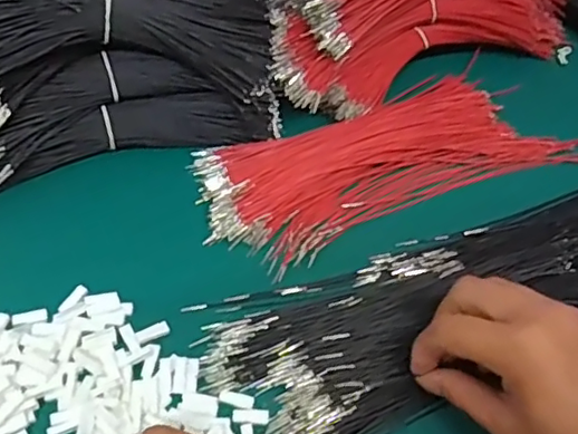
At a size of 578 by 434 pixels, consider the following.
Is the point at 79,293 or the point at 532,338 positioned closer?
the point at 532,338

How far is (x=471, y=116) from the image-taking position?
478 mm

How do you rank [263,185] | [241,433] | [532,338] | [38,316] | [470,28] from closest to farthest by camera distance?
[532,338]
[241,433]
[38,316]
[263,185]
[470,28]

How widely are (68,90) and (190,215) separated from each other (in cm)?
11.6

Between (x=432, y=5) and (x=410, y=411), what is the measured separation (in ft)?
0.98

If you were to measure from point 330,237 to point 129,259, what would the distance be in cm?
13.1

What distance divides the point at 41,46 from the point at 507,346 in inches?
12.84

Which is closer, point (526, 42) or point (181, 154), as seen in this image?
point (181, 154)

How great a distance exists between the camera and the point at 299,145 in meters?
0.46

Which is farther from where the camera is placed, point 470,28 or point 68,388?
point 470,28

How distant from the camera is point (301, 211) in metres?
0.43

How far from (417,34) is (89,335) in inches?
12.82

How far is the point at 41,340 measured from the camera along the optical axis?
0.38 metres

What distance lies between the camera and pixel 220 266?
1.369ft

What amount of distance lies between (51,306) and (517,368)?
266 mm

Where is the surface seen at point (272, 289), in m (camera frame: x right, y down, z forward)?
(-0.010, 0.045, 0.406)

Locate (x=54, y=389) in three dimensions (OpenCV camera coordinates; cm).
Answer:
(-12.8, 9.4, 36.3)

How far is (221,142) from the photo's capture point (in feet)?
1.53

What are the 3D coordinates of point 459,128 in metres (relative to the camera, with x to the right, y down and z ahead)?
(0.125, -0.065, 0.471)

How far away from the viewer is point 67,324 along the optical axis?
38.5 cm

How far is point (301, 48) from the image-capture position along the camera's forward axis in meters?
0.47

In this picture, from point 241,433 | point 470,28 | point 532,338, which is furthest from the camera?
point 470,28

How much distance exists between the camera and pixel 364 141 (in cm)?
45.2
